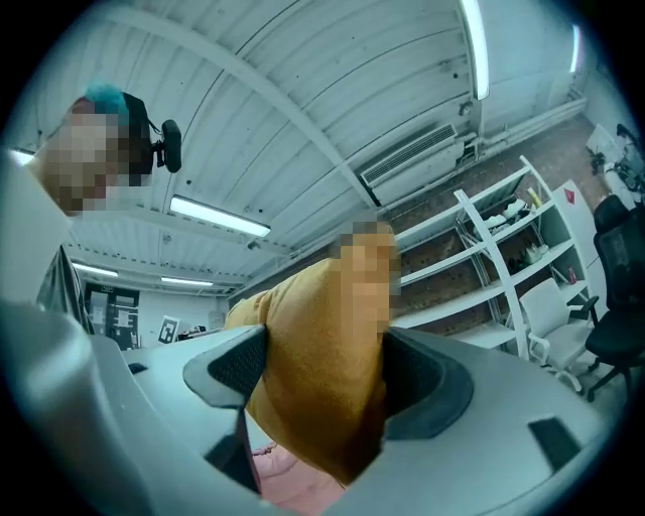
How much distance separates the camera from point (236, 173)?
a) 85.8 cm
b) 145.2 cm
b
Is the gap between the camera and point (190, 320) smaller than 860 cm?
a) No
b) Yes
b
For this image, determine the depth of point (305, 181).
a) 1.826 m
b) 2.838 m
a
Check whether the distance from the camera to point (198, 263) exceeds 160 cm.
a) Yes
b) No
a
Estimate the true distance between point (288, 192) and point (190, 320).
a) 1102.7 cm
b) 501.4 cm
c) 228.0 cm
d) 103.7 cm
b
